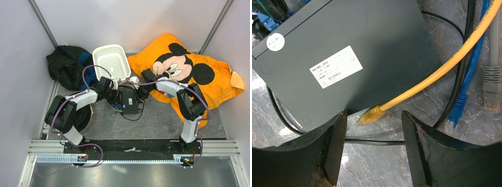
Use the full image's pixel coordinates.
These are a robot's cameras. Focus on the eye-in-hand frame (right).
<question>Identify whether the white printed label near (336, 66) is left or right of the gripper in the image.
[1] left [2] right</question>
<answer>[1] left</answer>
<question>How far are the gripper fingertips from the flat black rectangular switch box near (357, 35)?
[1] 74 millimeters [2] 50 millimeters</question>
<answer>[1] 74 millimeters</answer>
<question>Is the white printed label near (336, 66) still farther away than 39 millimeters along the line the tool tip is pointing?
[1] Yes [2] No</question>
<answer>[2] No</answer>
